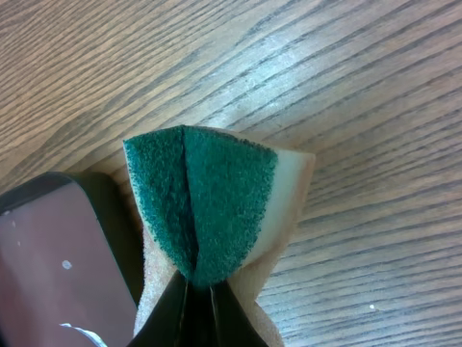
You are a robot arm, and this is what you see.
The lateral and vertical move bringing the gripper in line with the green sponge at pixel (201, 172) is 0.1 cm to the right and 3.6 cm up.
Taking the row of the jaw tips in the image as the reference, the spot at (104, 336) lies below it.
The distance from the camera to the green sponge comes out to 8.6 cm.
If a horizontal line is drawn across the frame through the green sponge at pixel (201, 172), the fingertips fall below it.
